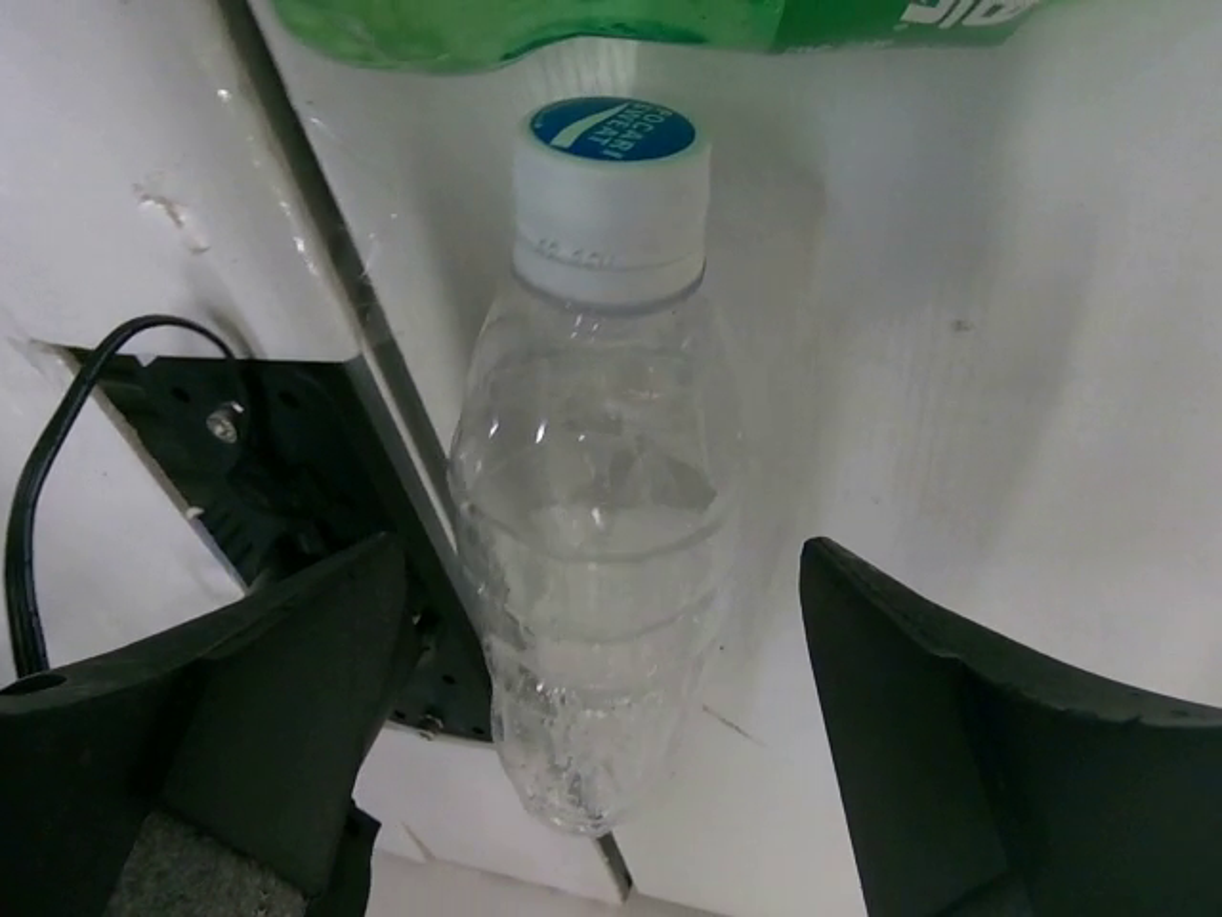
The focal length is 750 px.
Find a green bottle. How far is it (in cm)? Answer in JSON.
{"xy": [440, 37], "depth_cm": 8.6}
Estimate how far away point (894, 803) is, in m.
0.095
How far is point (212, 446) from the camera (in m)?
0.241
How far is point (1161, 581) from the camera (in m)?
0.181
